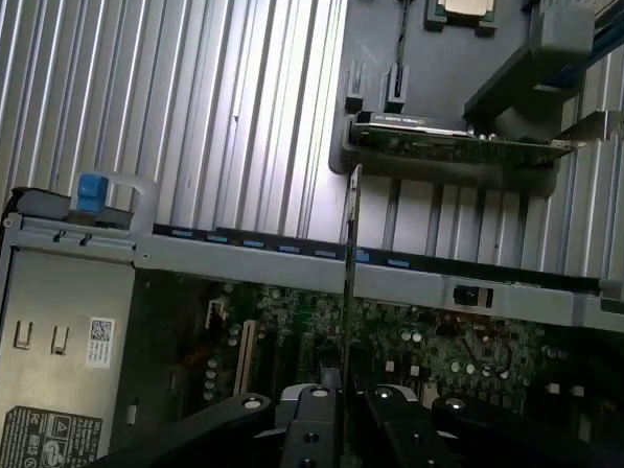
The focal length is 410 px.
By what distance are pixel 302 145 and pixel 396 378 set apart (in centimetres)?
22.2

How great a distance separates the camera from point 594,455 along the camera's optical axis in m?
0.079

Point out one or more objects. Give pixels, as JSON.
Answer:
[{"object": "ram", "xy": [350, 259]}]

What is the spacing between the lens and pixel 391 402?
106mm

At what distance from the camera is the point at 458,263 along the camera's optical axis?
1.175 feet

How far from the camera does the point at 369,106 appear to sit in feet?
1.220

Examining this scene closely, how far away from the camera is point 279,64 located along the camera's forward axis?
0.387 metres

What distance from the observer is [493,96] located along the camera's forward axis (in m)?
0.323

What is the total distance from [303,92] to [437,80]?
122mm

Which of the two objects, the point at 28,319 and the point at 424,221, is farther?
the point at 424,221

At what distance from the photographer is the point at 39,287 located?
211 millimetres

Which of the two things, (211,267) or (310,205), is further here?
(310,205)

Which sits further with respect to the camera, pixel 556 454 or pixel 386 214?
pixel 386 214

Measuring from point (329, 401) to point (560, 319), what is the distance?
15.5 centimetres

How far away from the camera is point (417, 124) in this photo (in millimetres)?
300

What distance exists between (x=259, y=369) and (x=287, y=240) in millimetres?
113

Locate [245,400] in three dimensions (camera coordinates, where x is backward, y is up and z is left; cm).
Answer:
(-10.3, -4.2, 1.7)

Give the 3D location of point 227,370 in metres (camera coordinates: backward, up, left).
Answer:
(-0.350, -0.117, 0.073)
